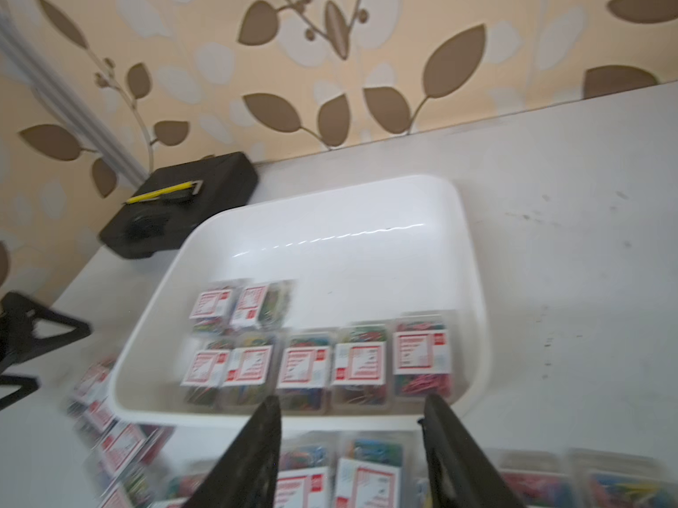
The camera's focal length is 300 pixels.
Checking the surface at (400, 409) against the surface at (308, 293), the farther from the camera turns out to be the surface at (308, 293).
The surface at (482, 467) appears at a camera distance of 7 centimetres.
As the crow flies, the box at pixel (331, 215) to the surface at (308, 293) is 11 centimetres.
